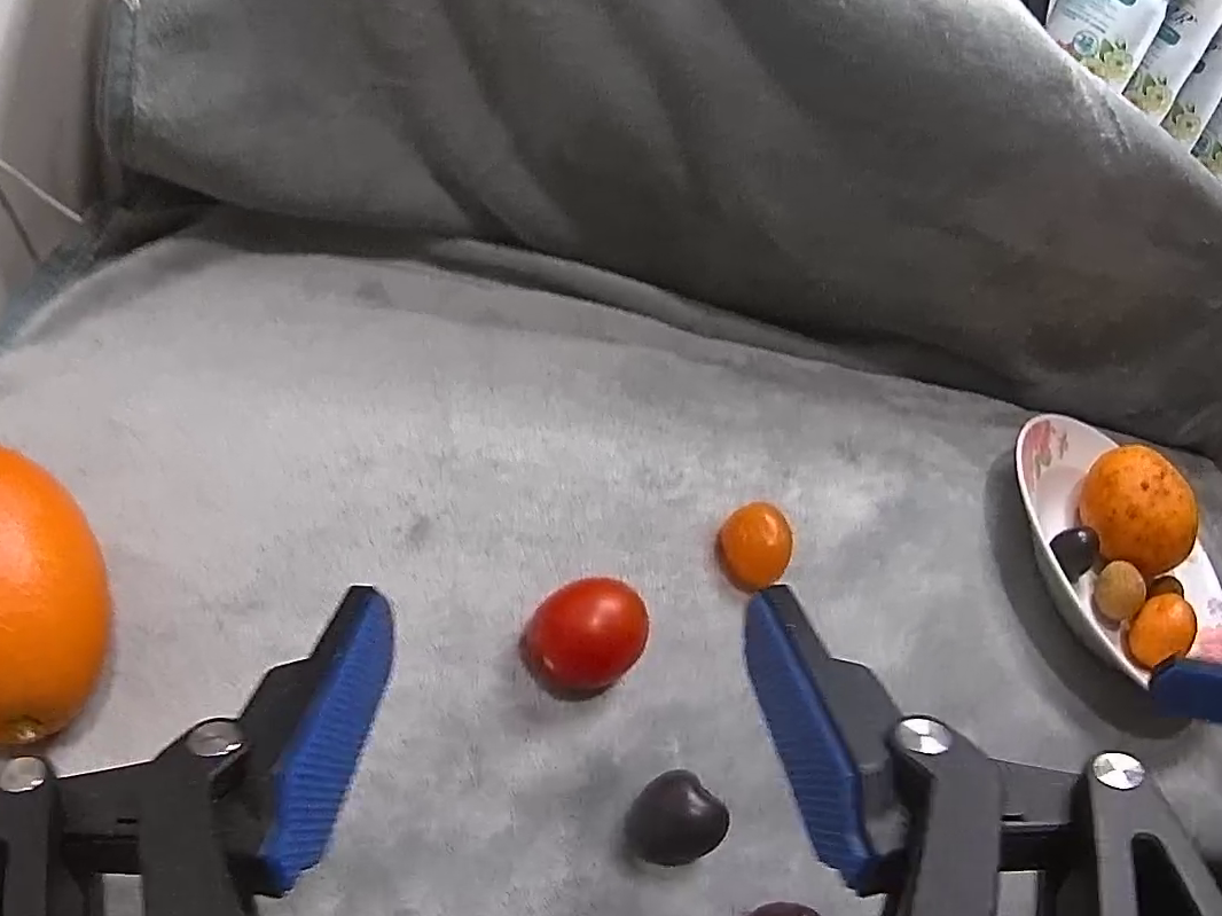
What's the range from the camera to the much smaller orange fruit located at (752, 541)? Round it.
around 22 cm
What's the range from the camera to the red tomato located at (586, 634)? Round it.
around 18 cm
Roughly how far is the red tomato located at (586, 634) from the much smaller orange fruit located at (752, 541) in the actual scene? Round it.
around 7 cm
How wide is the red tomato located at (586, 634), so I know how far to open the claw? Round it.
around 3 cm
